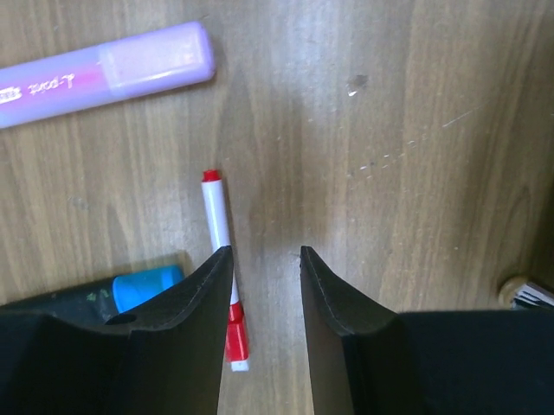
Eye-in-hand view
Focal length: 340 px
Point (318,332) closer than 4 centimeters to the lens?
no
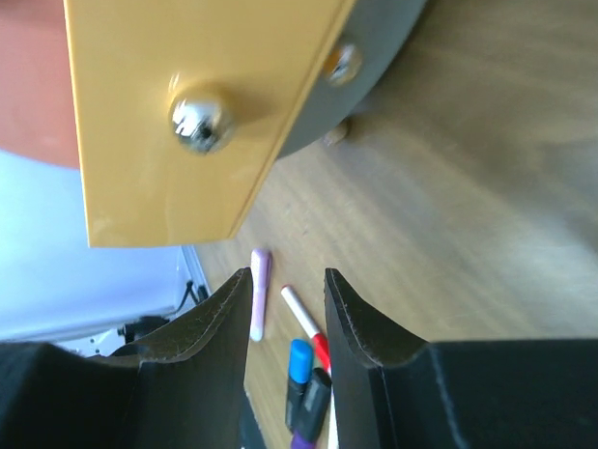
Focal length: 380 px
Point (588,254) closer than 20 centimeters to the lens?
yes
